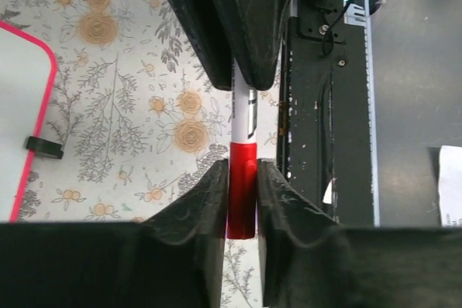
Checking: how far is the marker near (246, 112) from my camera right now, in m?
Roughly 0.127 m.
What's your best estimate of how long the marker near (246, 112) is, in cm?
5.9 cm end to end.
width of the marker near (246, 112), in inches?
Around 0.4 in, I'd say.
